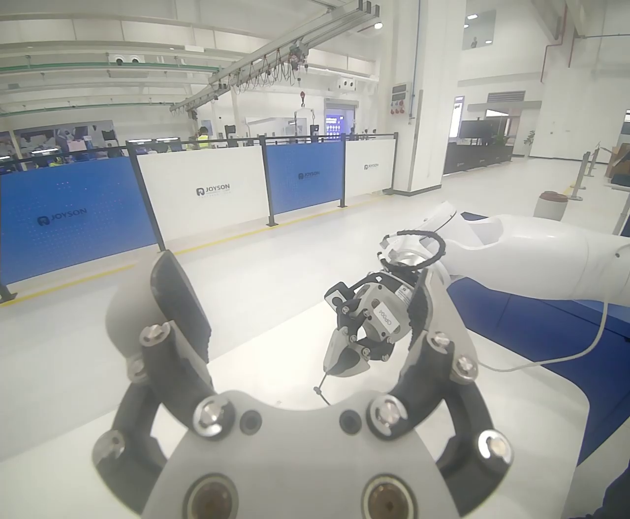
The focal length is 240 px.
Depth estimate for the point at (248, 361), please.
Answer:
0.54 m
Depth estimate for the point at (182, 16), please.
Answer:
3.53 m
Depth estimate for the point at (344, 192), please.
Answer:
4.09 m
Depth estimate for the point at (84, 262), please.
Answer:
2.36 m
